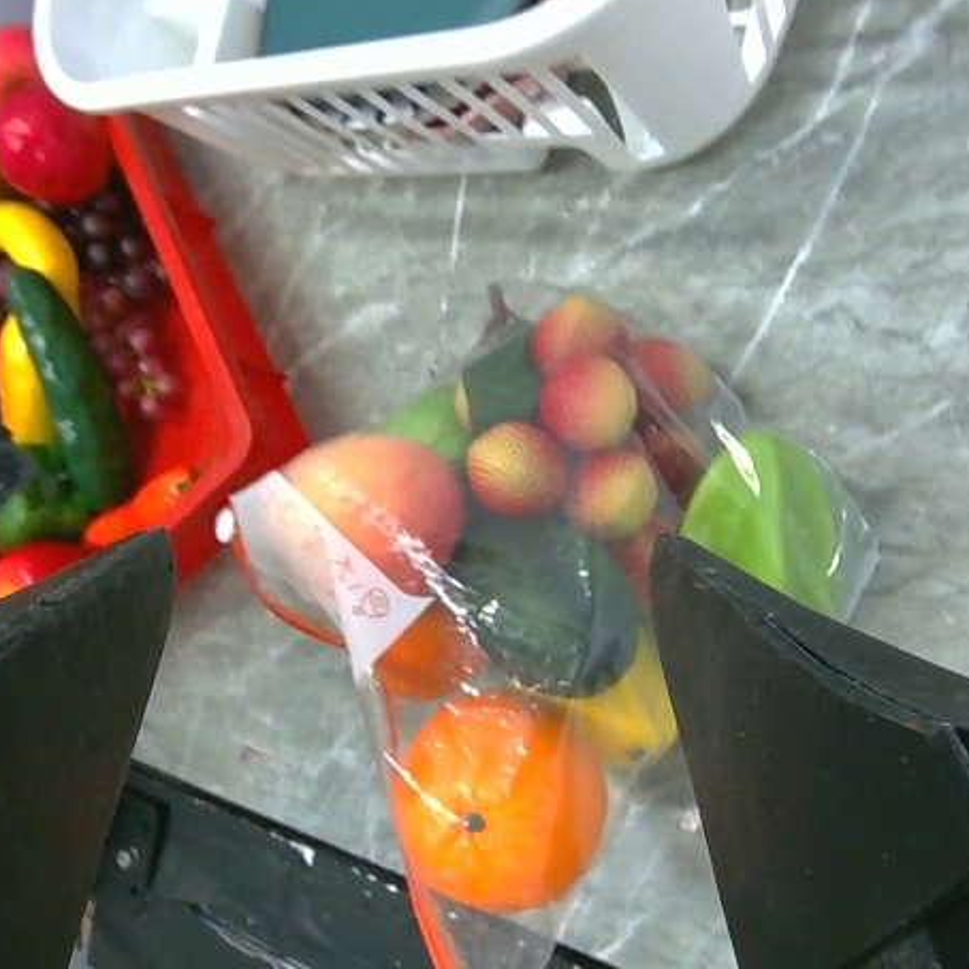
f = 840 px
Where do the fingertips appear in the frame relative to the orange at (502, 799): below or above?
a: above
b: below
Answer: a
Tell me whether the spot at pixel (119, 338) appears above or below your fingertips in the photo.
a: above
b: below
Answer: a
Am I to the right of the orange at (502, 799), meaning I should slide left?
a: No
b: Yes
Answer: a
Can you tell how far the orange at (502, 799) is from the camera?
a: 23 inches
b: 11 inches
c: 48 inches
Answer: b
